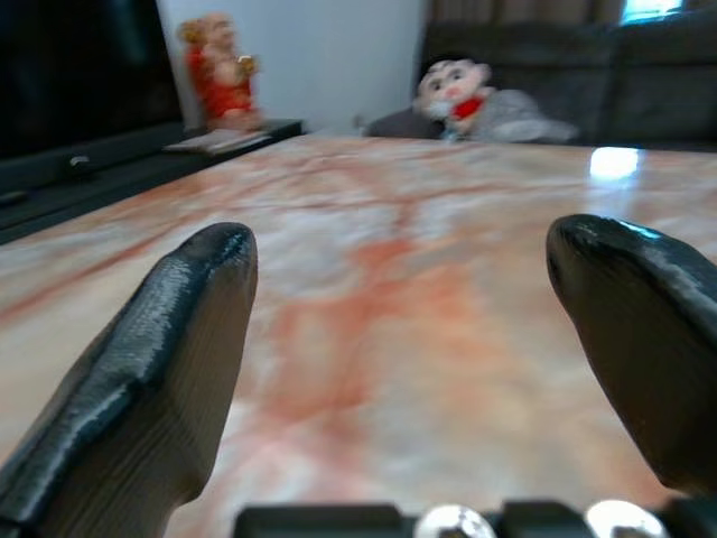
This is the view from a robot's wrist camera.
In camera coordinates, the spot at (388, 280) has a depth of 32.9 centimeters.
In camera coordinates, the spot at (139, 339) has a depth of 6.0 centimeters.
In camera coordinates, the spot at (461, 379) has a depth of 23.3 centimeters.
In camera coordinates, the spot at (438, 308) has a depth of 29.2 centimeters.
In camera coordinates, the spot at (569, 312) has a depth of 9.5 centimeters.
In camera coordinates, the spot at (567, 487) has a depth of 17.4 centimeters.
